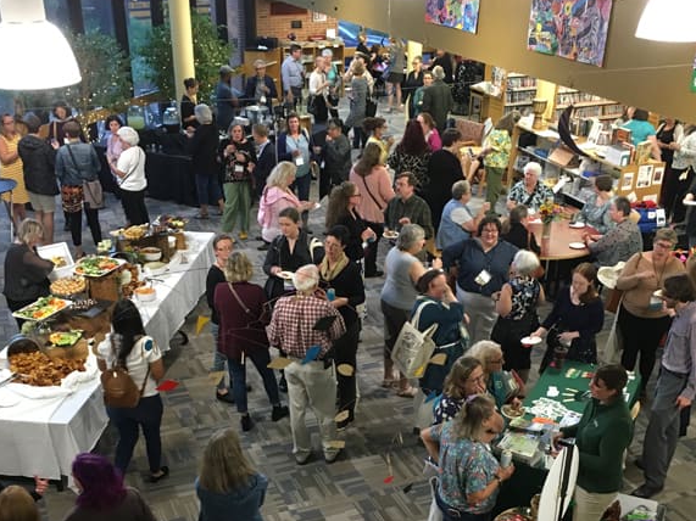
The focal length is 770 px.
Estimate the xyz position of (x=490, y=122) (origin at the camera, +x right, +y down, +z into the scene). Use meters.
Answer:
(1.89, -1.84, 10.33)

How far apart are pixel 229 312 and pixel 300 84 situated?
9360 mm

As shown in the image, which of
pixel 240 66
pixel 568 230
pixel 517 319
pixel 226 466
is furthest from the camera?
pixel 240 66

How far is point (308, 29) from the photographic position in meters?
17.6

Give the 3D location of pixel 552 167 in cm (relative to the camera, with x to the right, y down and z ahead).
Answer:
(263, -120, 1003)

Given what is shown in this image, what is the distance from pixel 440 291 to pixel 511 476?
129cm

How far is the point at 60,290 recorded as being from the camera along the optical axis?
595 cm

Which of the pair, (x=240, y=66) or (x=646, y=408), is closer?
(x=646, y=408)

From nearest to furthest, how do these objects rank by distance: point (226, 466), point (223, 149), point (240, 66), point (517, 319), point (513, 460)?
1. point (226, 466)
2. point (513, 460)
3. point (517, 319)
4. point (223, 149)
5. point (240, 66)

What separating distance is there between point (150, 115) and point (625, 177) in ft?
21.4

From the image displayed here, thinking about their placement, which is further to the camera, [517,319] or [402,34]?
[402,34]

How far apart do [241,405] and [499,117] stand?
7778mm

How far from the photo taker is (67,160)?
7837mm

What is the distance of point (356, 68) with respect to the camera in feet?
38.3

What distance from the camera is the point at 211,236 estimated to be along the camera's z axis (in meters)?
7.51

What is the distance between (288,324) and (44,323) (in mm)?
1893

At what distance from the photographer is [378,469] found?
5244 millimetres

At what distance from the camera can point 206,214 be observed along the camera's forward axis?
9686 mm

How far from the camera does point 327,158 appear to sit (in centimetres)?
906

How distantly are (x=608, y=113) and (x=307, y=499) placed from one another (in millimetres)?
8570

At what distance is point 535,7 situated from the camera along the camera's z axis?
7.94 m

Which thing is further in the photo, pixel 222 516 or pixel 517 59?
pixel 517 59

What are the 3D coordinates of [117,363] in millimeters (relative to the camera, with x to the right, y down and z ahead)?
(-1358, 607, 4535)
